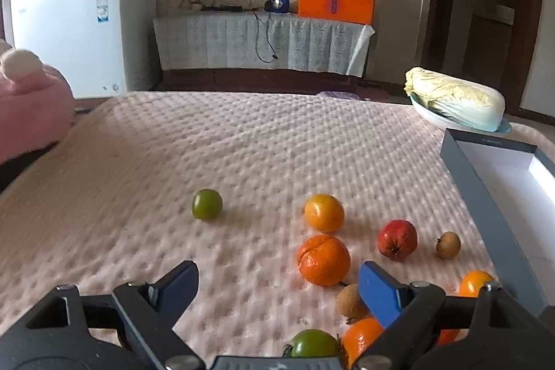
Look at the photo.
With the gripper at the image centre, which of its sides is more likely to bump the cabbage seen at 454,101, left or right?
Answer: Right
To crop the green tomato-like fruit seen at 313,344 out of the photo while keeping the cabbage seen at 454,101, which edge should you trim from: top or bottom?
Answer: Bottom
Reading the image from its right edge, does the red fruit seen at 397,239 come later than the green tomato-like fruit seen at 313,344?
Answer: No
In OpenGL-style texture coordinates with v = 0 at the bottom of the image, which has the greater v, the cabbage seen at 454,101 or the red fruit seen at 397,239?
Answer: The cabbage
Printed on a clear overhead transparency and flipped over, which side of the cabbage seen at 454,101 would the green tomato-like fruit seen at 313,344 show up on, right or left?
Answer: Right
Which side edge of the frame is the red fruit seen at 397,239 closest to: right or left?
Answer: Right
